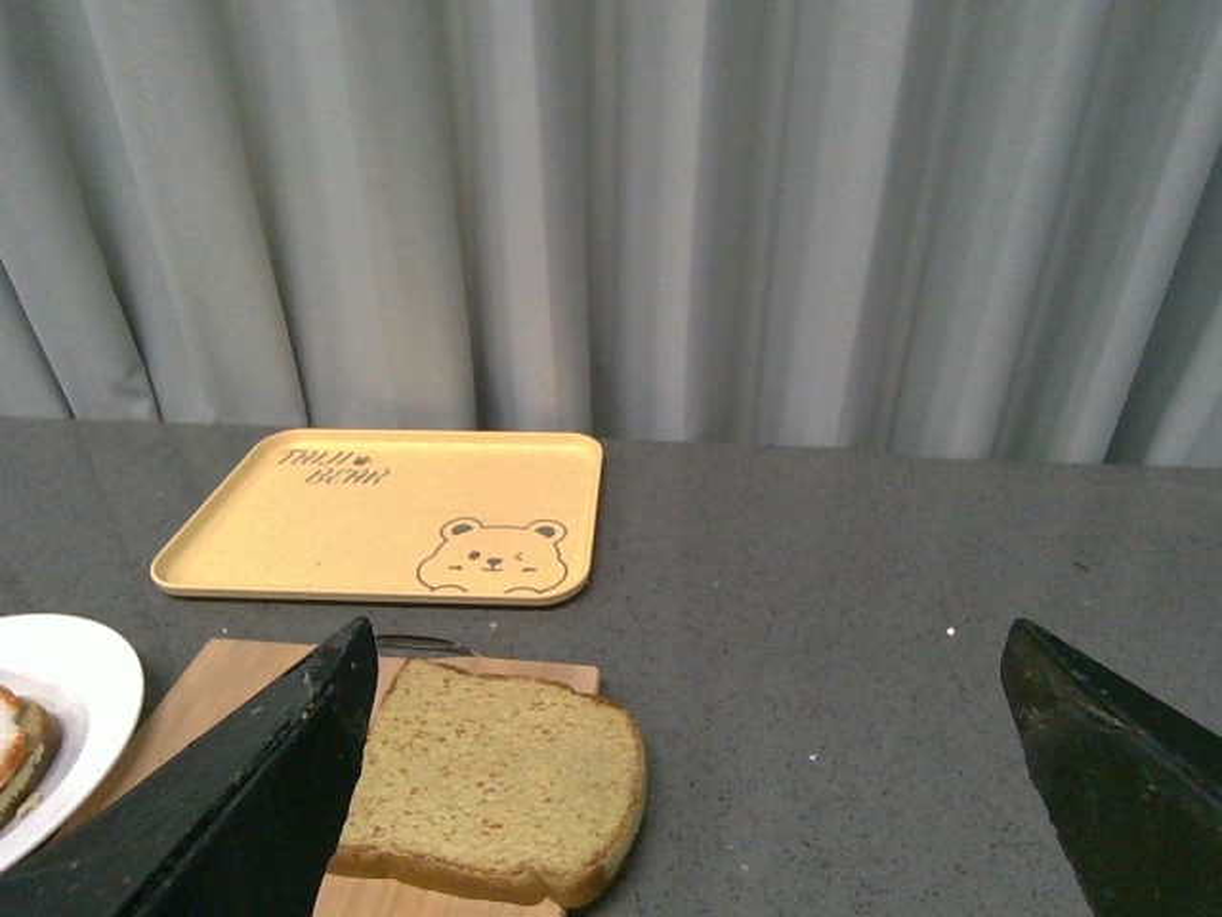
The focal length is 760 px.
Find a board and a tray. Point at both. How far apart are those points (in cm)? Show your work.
Board: pixel (251, 669), depth ≈ 44.8 cm
Tray: pixel (365, 518), depth ≈ 60.6 cm
Difference in the image plane ≈ 8.1 cm
Depth difference = 60.6 - 44.8 = 15.8 cm
Straight-line distance = sqrt(difference in the image plane^2 + depth difference^2) = sqrt(8.1^2 + 15.8^2) = 17.8 cm
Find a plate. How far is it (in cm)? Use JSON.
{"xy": [77, 690], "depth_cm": 42.2}
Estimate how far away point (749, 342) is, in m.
0.709
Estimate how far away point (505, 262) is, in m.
0.654
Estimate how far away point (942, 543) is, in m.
0.579
